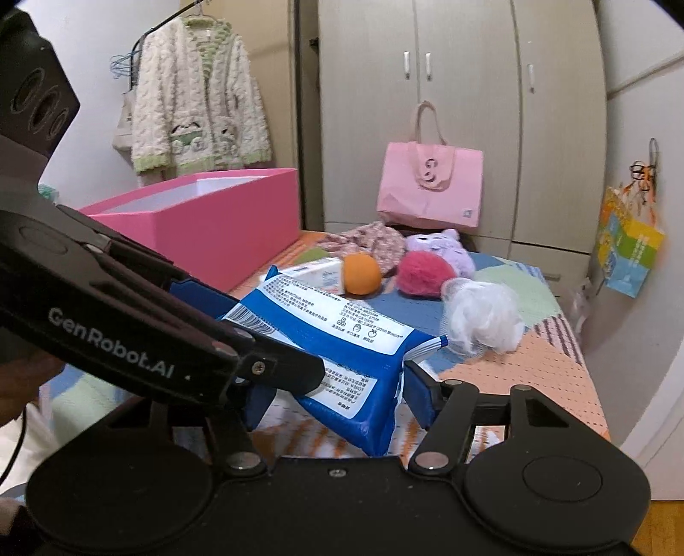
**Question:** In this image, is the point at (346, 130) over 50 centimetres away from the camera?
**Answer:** Yes

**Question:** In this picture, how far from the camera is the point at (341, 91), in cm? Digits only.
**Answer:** 96.2

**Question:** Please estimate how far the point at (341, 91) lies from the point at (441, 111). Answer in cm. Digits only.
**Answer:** 35.8

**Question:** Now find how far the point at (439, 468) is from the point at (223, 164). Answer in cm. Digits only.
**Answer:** 120.6

